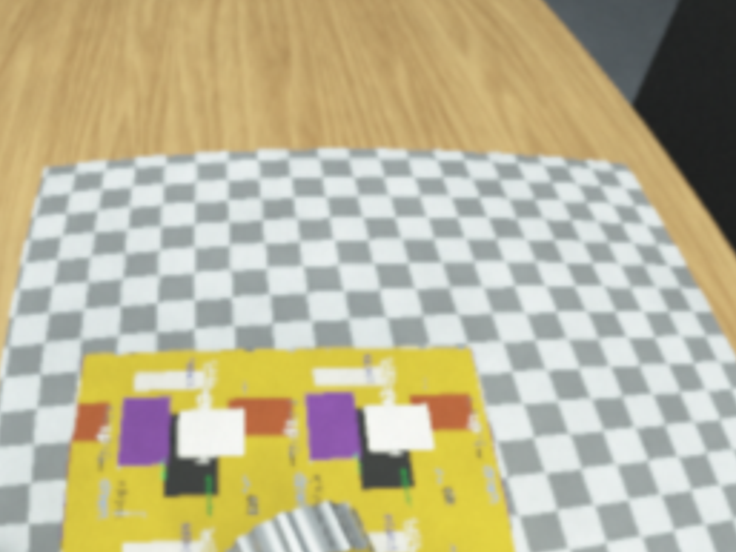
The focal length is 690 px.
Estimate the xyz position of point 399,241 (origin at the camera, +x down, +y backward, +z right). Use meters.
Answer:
(-0.017, -0.340, 0.015)

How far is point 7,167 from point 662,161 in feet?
1.34

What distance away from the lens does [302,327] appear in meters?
0.29

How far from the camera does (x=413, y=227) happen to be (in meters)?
0.35

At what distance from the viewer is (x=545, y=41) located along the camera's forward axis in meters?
0.54

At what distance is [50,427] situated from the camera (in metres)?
0.25

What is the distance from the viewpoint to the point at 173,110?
401 millimetres

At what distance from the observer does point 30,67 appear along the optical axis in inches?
16.95

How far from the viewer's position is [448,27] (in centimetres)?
52.6

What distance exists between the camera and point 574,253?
35.3 centimetres

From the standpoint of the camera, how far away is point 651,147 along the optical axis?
1.471ft

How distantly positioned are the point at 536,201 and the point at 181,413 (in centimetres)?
24.4

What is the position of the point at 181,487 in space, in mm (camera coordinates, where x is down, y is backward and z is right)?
(61, -192, -56)

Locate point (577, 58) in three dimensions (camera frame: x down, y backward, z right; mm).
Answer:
(-183, -526, 163)
